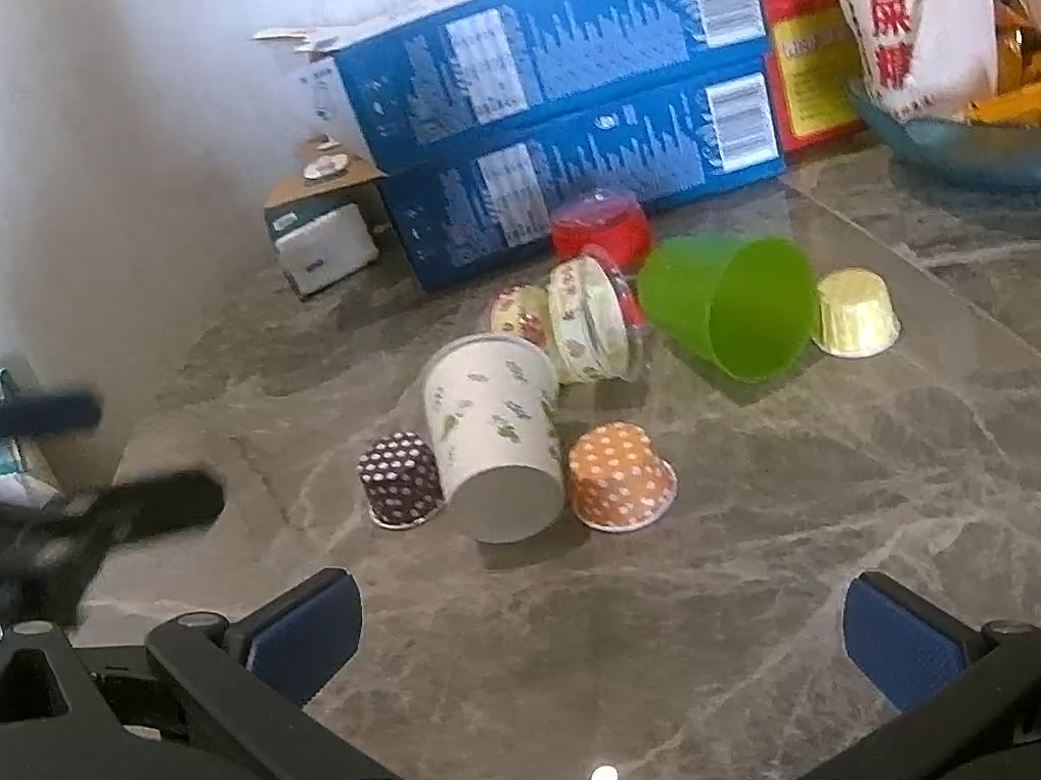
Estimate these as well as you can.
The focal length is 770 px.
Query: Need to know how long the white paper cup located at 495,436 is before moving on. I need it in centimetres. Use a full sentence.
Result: In the real world, the longest dimension of the white paper cup located at 495,436 is about 10.2 cm.
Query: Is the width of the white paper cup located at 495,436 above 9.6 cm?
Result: No
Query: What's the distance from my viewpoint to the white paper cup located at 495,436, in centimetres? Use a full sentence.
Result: The estimated depth of the white paper cup located at 495,436 from the camera is 32.8 cm.
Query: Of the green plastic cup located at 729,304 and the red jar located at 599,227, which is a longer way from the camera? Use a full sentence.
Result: Of the two, the green plastic cup located at 729,304 and the red jar located at 599,227, the farther is the red jar.
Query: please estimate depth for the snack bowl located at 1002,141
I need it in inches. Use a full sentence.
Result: The camera sees the snack bowl located at 1002,141 at a depth of 16.1 in.
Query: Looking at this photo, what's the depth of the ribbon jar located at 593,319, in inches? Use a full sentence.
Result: In this image, the depth of the ribbon jar located at 593,319 is roughly 15.5 in.
